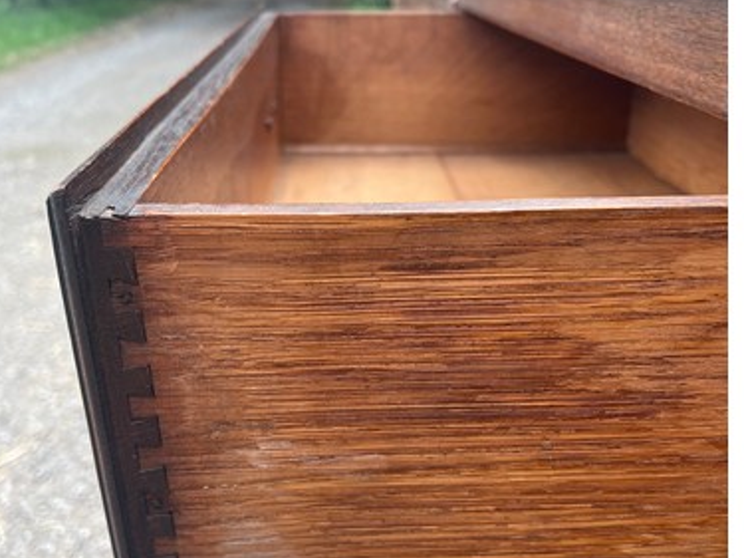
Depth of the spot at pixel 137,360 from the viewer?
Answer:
14.3 inches.
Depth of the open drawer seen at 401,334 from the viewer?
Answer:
14.3 inches.
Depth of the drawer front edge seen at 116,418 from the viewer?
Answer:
14.6 inches.
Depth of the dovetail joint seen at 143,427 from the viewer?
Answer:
14.7 inches.
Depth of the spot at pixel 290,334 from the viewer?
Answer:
14.2 inches.
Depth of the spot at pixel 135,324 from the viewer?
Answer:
14.0 inches.
